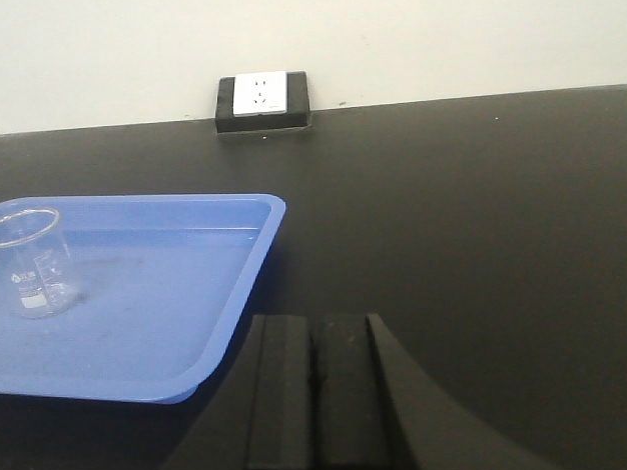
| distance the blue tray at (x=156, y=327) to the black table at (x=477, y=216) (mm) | 309 |
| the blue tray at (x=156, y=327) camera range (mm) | 379 |
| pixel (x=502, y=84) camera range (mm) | 835 |
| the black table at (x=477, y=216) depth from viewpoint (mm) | 481 |
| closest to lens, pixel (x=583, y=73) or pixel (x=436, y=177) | pixel (x=436, y=177) |
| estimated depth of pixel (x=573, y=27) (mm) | 784 |
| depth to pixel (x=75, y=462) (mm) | 286 |
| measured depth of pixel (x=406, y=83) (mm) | 840 |
